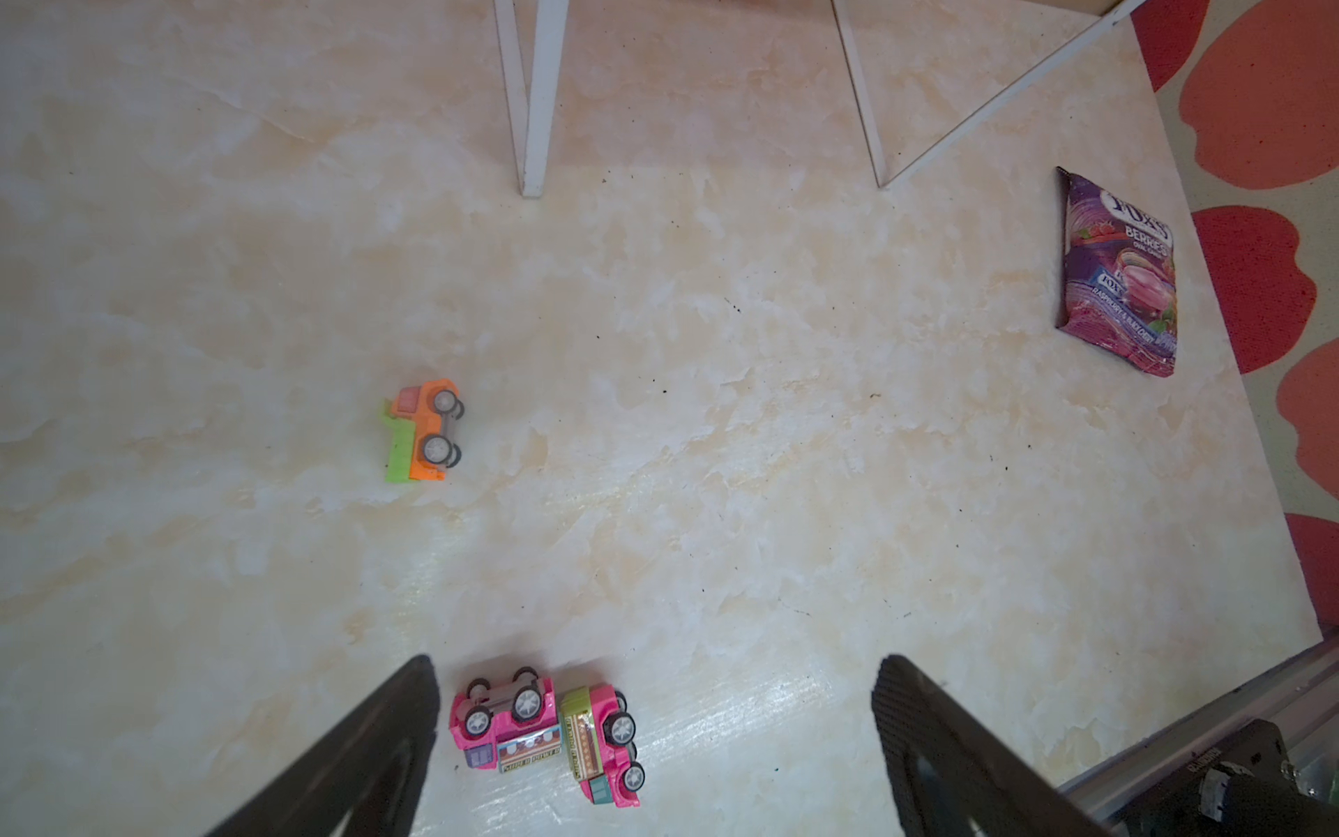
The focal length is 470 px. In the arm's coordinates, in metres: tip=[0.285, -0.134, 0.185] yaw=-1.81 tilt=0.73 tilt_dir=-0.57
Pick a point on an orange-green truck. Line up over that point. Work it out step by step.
Orange-green truck: at (424, 434)
Going straight down, the gripper lands at: (564, 578)
Error right in the image ≈ -0.073 m
Error up in the image ≈ 0.067 m
Image right, in the arm's axes = (cos(yaw), sin(yaw)) = (cos(-1.81), sin(-1.81)) = (-0.237, -0.972)
Image up, in the arm's axes = (-sin(yaw), cos(yaw)) = (0.972, -0.237)
Move = error right × image right + error up × image up = -0.073 × (-0.237, -0.972) + 0.067 × (0.972, -0.237) = (0.082, 0.055) m
New position = tip + move = (0.285, -0.134) + (0.082, 0.055) = (0.367, -0.079) m
Length of the move = √(0.082² + 0.055²) = 0.099 m
Lined up before moving (within 0.02 m)? 0.099 ≥ 0.02, so no
